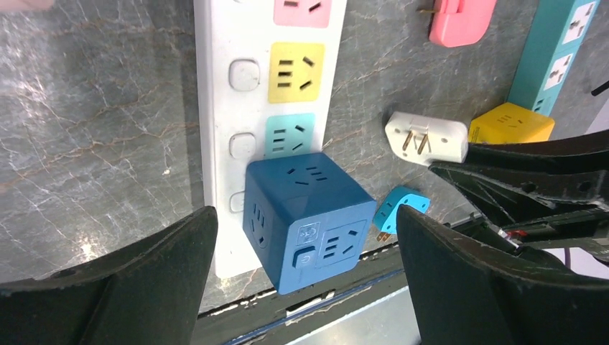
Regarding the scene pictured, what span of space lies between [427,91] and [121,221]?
0.27m

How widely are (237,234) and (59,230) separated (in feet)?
0.35

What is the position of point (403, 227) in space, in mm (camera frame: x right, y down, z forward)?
(42, 24, 138)

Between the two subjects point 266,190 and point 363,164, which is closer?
point 266,190

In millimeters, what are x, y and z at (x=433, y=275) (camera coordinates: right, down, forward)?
(43, 35, 106)

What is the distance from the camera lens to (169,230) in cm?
10.8

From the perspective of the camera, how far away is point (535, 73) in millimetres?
332

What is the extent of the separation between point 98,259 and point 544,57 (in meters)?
0.41

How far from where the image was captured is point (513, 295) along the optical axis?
2.59 inches

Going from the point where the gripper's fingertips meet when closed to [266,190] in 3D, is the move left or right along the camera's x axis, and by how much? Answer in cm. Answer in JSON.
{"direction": "left", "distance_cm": 2.2}

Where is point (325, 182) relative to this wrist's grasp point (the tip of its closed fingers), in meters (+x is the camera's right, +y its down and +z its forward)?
(0.011, -0.013, 0.035)

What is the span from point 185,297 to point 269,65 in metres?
0.12

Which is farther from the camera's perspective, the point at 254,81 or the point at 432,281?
the point at 254,81

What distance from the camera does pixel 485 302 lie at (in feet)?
0.25

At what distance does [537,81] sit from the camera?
0.33m

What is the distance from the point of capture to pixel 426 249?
0.11 meters

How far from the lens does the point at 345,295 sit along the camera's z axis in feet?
1.36

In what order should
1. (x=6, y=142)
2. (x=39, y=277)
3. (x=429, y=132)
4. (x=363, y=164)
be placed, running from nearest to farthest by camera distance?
(x=6, y=142) < (x=39, y=277) < (x=429, y=132) < (x=363, y=164)

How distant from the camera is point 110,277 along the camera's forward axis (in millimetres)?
69

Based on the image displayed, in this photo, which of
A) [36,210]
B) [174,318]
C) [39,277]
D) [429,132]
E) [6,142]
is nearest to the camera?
[174,318]

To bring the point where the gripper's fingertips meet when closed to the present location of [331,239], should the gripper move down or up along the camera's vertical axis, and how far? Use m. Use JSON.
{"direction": "down", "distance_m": 0.019}

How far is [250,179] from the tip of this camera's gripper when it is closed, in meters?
0.05

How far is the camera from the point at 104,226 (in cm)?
19.9

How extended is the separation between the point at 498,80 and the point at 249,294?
352 millimetres

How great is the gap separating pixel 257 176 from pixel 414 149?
6.05 inches

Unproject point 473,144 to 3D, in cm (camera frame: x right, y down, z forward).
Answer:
(13.6, -2.4, 25.6)

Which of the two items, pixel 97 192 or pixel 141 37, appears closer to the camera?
pixel 141 37
